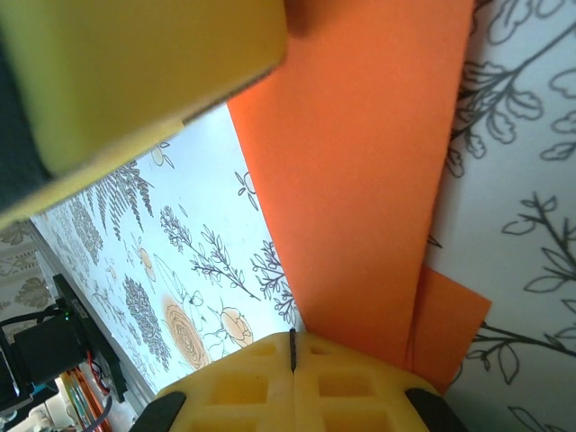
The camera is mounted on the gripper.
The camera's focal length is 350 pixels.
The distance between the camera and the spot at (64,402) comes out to 119.1 cm.
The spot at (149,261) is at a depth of 16.6 cm.
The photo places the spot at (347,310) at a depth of 7.5 cm.
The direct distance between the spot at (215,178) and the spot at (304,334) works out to 4.8 cm.
